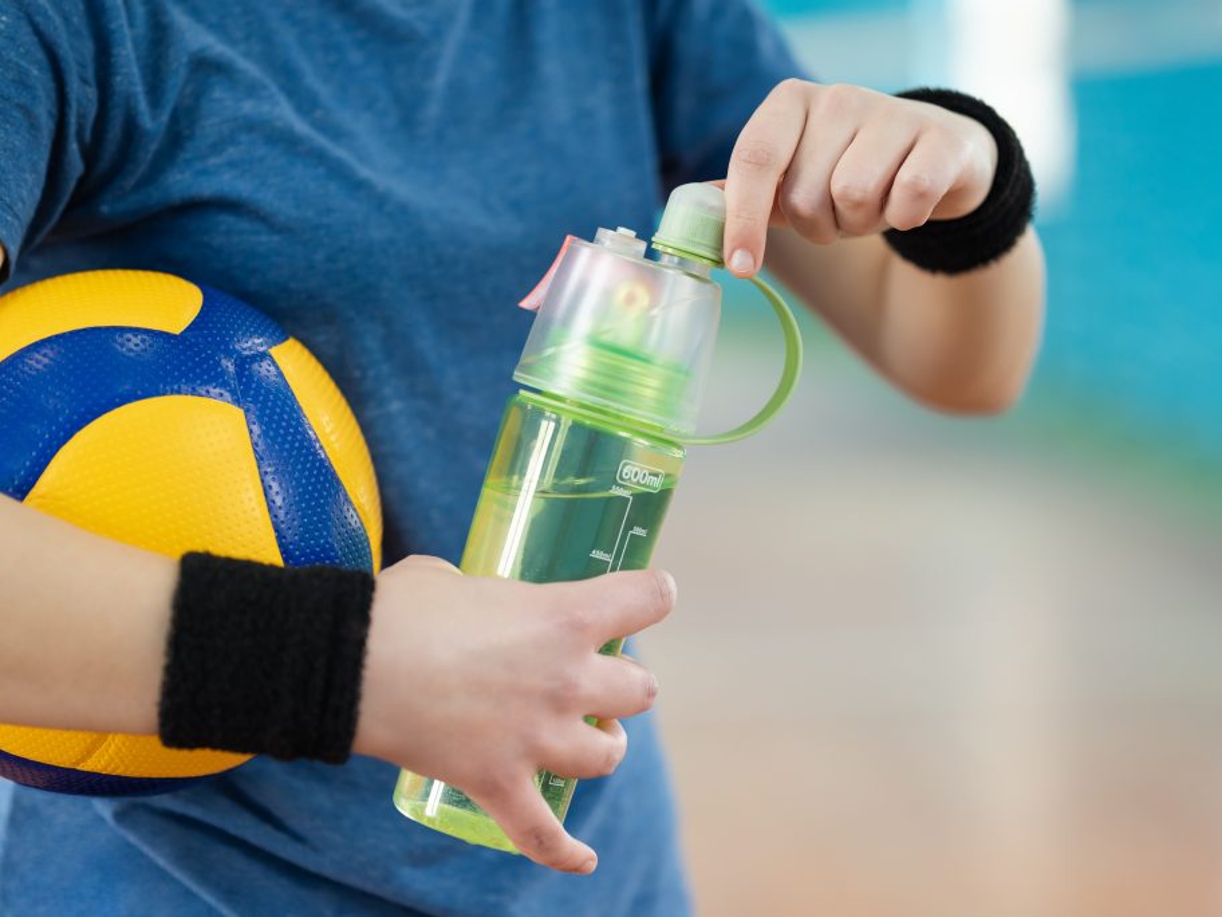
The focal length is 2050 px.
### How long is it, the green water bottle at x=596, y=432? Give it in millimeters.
It's 262 millimeters long.

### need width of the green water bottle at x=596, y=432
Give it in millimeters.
Close to 67 millimeters.

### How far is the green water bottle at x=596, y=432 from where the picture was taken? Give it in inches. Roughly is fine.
The green water bottle at x=596, y=432 sits about 31 inches away.

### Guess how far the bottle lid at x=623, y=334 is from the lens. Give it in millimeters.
Around 766 millimeters.

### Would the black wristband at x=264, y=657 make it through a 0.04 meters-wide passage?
nope

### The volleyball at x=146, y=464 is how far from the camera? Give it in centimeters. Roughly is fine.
Somewhere near 77 centimeters.

